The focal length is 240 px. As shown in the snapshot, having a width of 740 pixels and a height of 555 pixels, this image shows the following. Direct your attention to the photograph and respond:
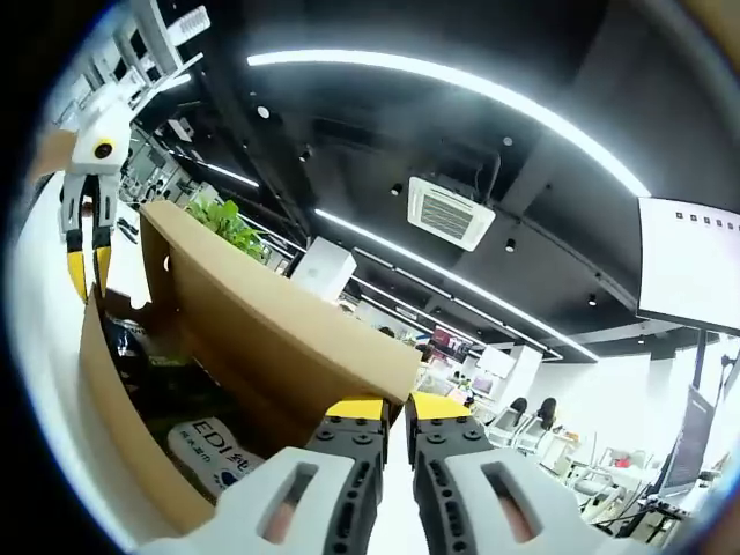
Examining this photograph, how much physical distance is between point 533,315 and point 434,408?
194.00 inches

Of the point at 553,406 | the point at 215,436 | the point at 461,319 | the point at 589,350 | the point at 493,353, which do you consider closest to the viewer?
the point at 215,436

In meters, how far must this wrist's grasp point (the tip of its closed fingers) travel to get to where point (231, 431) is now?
0.170

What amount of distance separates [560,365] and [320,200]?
642.2 centimetres

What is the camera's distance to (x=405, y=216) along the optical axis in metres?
3.415

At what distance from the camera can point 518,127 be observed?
4.927 feet

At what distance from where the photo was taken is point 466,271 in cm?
395.2

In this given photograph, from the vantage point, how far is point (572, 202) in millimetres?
1803

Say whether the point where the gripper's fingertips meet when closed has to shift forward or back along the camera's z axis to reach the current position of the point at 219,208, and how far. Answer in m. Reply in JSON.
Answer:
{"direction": "forward", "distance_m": 0.472}

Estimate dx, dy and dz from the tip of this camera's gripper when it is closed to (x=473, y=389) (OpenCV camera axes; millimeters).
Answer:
(1217, 1520, 3041)

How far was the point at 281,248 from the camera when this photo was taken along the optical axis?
5.144 metres

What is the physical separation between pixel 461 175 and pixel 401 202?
1048 mm

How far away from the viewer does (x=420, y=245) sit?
3927 millimetres

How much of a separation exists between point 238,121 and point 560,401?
8022 millimetres

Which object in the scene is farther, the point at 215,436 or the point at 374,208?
the point at 374,208

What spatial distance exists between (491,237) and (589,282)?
1593 mm

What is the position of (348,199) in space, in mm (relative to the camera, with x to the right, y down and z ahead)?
(-636, -1280, 3626)

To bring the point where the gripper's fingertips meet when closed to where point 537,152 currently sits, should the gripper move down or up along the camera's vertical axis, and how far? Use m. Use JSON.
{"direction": "up", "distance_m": 1.177}

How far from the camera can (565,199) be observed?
5.988 ft

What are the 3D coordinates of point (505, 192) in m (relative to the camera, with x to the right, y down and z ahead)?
(1.206, -0.921, 2.203)

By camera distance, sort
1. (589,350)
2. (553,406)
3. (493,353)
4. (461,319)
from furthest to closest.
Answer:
(461,319), (589,350), (493,353), (553,406)

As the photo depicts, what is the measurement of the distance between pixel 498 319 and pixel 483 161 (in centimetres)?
405.8

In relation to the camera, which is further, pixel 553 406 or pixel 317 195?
pixel 317 195

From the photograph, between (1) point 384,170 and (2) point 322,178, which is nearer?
(1) point 384,170

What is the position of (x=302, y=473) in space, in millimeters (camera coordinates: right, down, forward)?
(-24, 54, 49)

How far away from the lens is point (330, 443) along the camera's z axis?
61 millimetres

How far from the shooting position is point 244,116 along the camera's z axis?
2520mm
